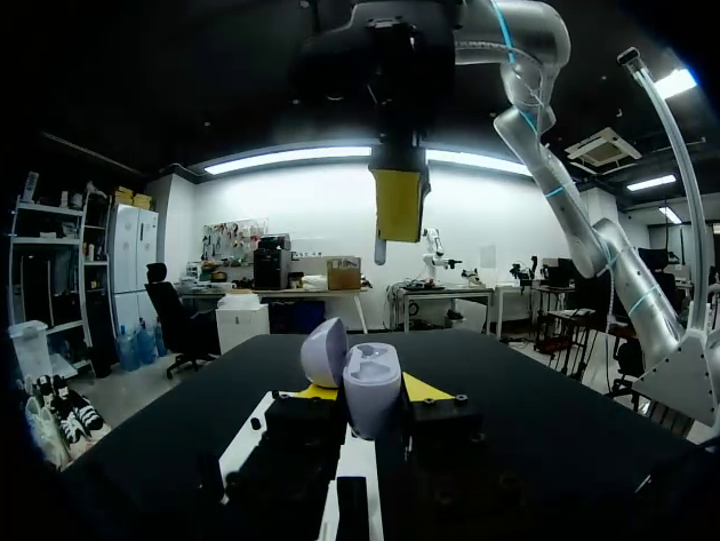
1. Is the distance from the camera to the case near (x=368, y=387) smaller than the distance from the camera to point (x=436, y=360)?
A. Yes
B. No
A
